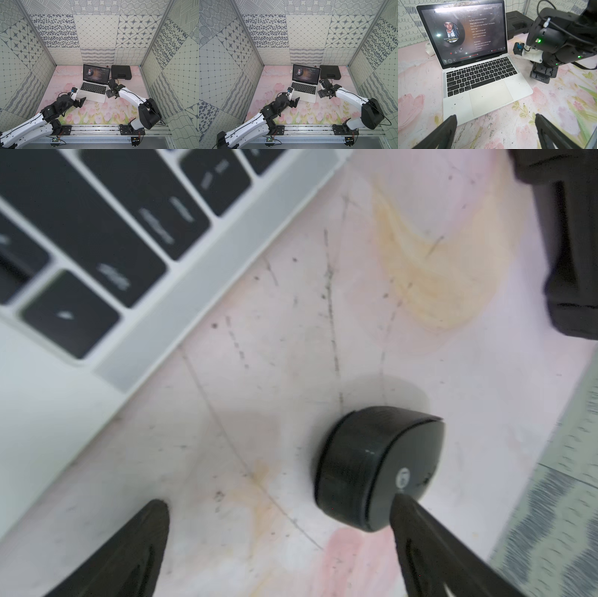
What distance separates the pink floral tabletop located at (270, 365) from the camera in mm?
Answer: Approx. 107 millimeters.
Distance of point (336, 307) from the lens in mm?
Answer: Approx. 119 millimeters.
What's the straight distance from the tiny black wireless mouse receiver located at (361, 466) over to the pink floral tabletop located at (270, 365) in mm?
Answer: Approx. 59 millimeters.
